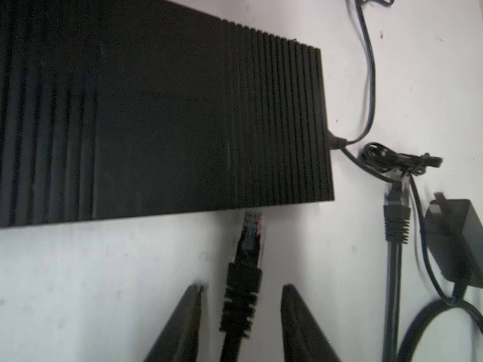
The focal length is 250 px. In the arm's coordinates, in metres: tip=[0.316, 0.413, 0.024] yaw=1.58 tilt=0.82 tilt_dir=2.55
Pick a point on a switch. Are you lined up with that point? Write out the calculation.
Switch: at (117, 120)
Spot straight below the gripper: (239, 297)
Gap right in the picture ≈ -0.047 m
Gap up in the picture ≈ 0.054 m
Picture right, in the arm's axes = (cos(yaw), sin(yaw)) = (cos(1.58), sin(1.58)) = (-0.009, 1.000)
Picture up, in the arm's axes = (-sin(yaw), cos(yaw)) = (-1.000, -0.009)
Move = gap right · picture right + gap up · picture up = -0.047 · (-0.009, 1.000) + 0.054 · (-1.000, -0.009) = (-0.054, -0.047) m
Goal = tip + move = (0.316, 0.413) + (-0.054, -0.047) = (0.262, 0.366) m
Length of the move = √((-0.054)² + (-0.047)²) = 0.072 m
Lined up (within 0.02 m)? 0.072 ≥ 0.02, so no
